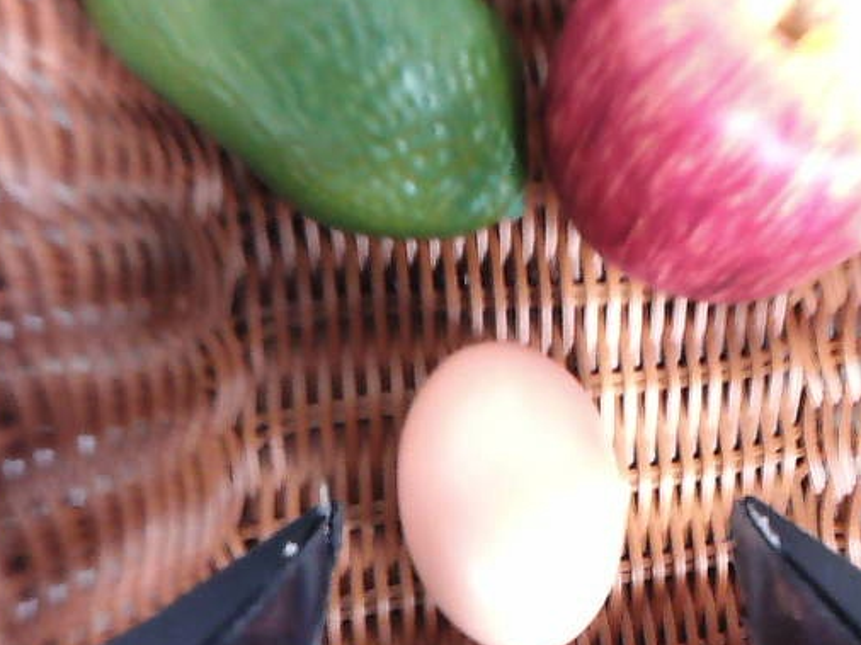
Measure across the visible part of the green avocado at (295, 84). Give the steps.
Actual span ≈ 5.9 cm
Opposite edges: (148, 84), (519, 84)
Span in the image = 519 - 148 = 371 px
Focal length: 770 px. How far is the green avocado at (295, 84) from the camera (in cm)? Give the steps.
Distance = focal length * actual span / span in the image = 770 * 5.9 / 371 = 12.2 cm
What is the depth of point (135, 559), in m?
0.13
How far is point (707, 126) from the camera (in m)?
0.11
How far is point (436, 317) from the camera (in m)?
0.17
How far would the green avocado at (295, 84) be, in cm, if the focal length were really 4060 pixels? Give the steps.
Distance = focal length * actual span / span in the image = 4060 * 5.9 / 371 = 64.6 cm
